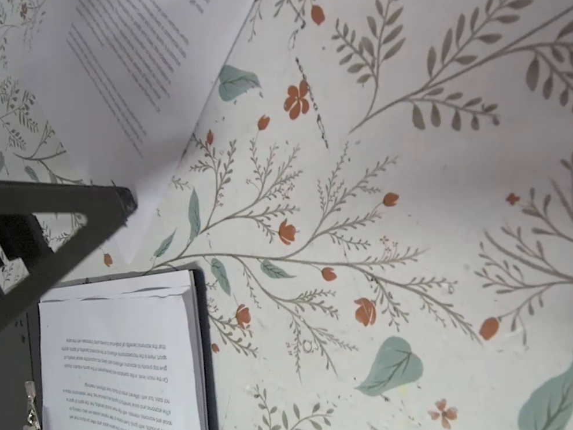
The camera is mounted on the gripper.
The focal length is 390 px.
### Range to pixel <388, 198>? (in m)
0.160m.

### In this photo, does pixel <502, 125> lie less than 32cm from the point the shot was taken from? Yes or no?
Yes.

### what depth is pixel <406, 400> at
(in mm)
150mm.

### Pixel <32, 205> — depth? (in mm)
176mm.

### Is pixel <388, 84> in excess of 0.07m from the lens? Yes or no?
Yes.

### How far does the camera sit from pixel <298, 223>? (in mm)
191mm.

